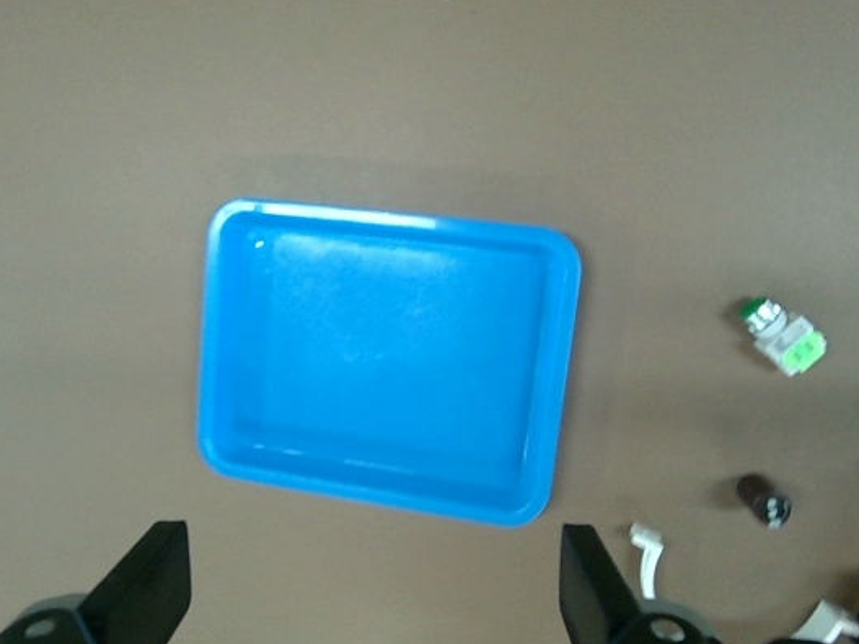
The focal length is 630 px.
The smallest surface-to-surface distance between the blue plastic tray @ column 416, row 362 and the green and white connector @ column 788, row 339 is 13 cm.
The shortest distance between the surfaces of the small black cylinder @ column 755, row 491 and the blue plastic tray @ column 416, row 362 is 16 cm.
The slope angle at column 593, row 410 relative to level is 0°.
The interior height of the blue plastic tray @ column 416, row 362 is 3 cm.
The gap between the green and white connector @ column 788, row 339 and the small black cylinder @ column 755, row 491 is 9 cm.
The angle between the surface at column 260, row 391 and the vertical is 89°.
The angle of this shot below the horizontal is 79°.
